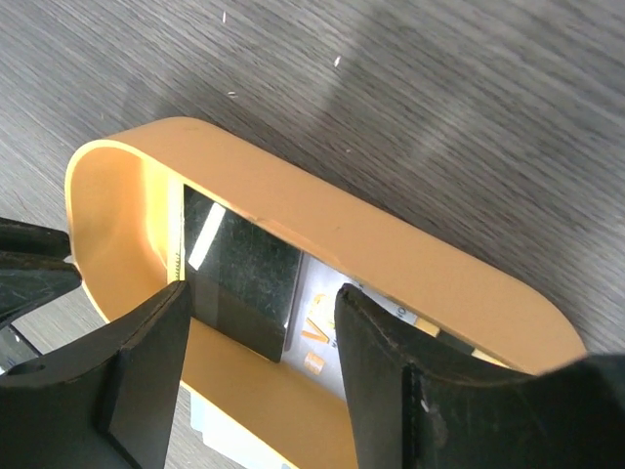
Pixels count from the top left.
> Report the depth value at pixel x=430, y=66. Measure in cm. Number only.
12.0
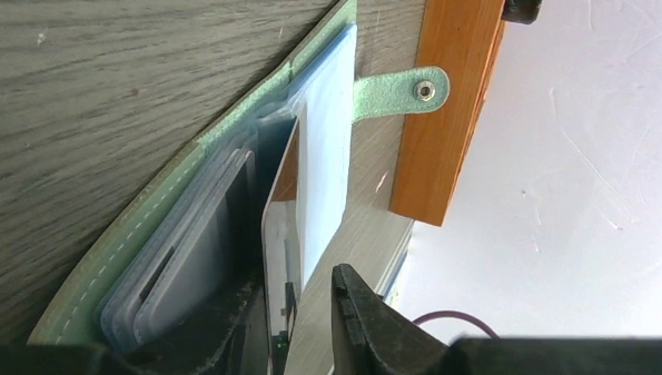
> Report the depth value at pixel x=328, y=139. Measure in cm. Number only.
17.6
